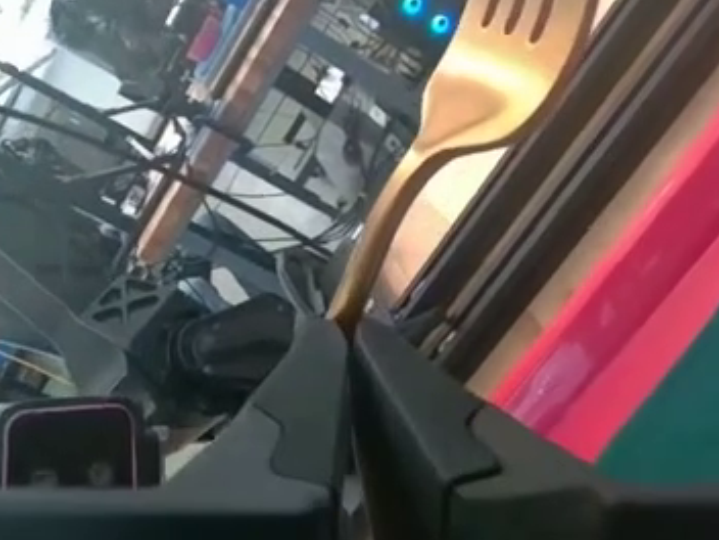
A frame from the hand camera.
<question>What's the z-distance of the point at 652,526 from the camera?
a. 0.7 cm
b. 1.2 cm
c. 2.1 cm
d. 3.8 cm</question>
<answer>d. 3.8 cm</answer>
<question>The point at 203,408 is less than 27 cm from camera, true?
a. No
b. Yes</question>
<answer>a. No</answer>
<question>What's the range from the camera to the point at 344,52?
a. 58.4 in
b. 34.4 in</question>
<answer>a. 58.4 in</answer>
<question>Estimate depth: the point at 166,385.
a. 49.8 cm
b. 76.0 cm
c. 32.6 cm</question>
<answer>c. 32.6 cm</answer>
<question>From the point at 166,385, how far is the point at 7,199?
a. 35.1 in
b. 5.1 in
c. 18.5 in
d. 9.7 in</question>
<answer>b. 5.1 in</answer>
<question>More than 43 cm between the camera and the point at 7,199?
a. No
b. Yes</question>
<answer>a. No</answer>
